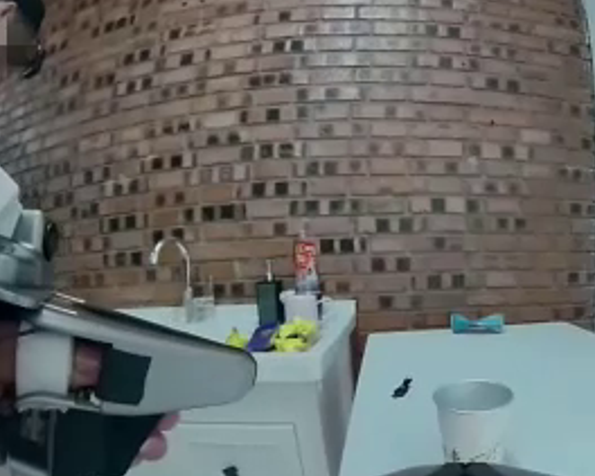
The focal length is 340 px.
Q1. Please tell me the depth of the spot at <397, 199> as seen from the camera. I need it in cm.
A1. 104.4 centimeters.

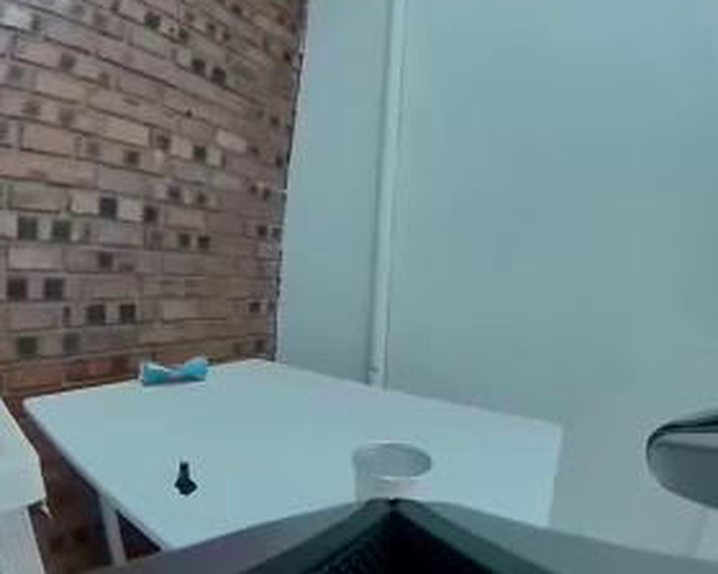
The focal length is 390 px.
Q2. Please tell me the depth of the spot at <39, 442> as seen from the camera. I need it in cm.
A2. 67.4 centimeters.

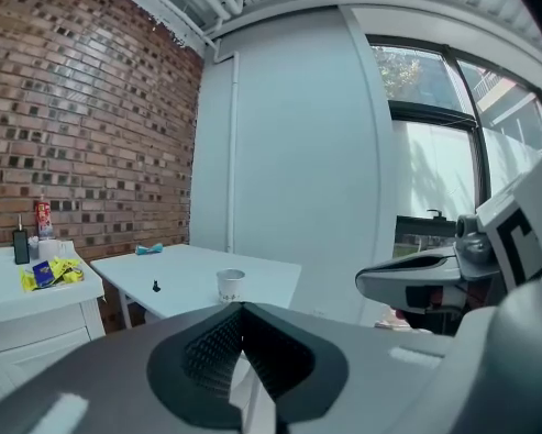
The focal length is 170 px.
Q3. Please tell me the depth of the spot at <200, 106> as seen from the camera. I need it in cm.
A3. 121.4 centimeters.

